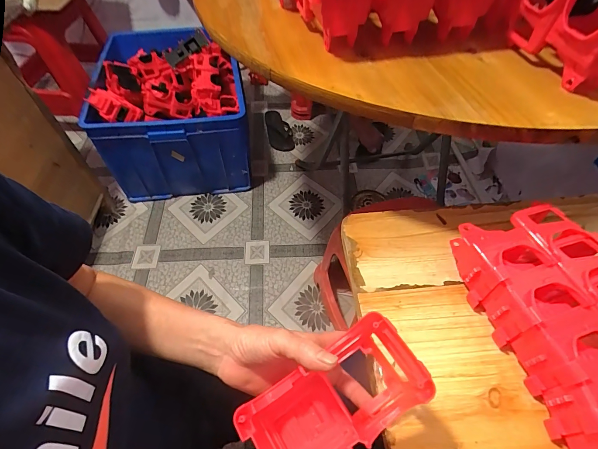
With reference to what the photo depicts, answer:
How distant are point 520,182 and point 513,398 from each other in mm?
1084

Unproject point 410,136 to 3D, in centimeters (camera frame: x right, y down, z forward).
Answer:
(47.2, -37.3, 136.9)

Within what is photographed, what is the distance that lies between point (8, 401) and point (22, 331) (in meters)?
0.039

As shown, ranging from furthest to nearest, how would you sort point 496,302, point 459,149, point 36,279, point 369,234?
point 459,149
point 369,234
point 496,302
point 36,279

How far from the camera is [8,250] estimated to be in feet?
0.666

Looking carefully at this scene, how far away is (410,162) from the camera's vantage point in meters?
1.476

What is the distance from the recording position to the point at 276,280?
3.384 feet

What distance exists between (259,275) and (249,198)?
336 millimetres

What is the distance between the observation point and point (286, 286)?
1.009m

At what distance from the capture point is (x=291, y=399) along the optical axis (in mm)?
318

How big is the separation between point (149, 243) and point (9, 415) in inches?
39.02

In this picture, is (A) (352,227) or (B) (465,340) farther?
(A) (352,227)

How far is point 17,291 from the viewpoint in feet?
0.657

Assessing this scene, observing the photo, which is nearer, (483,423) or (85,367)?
(85,367)

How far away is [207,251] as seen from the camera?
108.7 centimetres

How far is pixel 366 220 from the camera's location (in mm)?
499

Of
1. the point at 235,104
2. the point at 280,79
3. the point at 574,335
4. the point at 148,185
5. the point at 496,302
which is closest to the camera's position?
the point at 574,335

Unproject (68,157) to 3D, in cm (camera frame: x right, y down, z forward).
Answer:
(-69.0, -20.0, 97.1)

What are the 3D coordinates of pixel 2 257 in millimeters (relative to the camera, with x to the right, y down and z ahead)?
(-180, 20, 197)

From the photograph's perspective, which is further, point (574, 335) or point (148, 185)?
point (148, 185)

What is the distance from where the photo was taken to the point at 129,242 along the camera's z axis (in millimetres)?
1095

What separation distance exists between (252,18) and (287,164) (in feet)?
2.574

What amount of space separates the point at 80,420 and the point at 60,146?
0.981m
